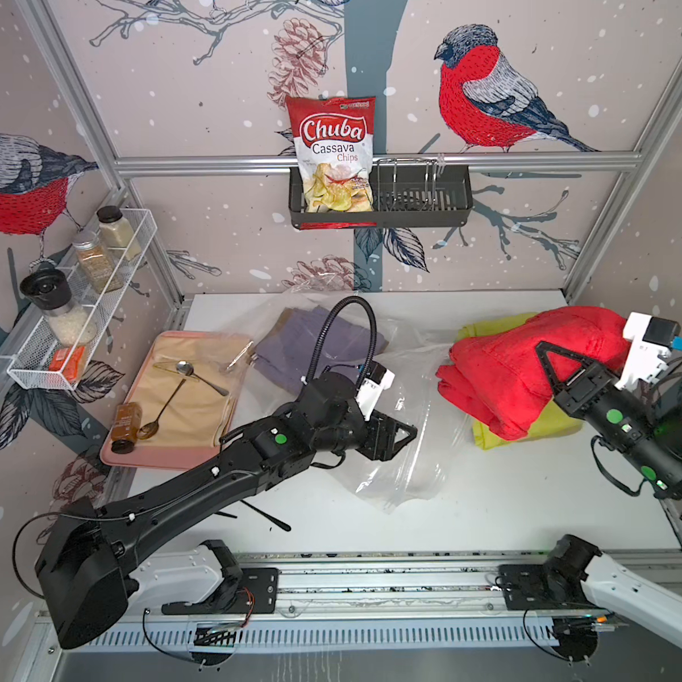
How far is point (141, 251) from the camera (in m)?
0.891
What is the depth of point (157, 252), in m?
1.133
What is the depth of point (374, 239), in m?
1.163
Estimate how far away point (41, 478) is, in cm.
76.7
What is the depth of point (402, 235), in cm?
115.6
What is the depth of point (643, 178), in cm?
96.2
